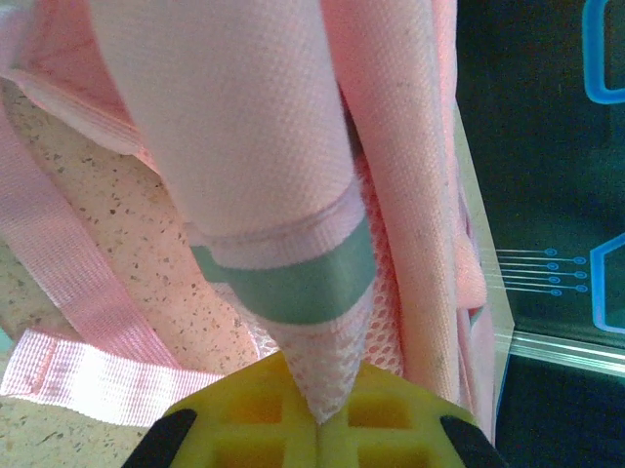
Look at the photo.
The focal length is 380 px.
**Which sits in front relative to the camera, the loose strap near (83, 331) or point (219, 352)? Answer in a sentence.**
Looking at the loose strap near (83, 331) and point (219, 352), what sits nearer the lens is the loose strap near (83, 331).

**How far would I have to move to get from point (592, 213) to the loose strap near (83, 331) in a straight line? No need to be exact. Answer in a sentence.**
The distance from point (592, 213) to the loose strap near (83, 331) is 63 cm.

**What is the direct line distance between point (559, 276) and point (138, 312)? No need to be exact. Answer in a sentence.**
Point (138, 312) lies at a distance from point (559, 276) of about 70 cm.

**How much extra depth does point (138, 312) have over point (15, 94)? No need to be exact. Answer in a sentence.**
The camera's distance to point (138, 312) is greater than its distance to point (15, 94) by 4 cm.

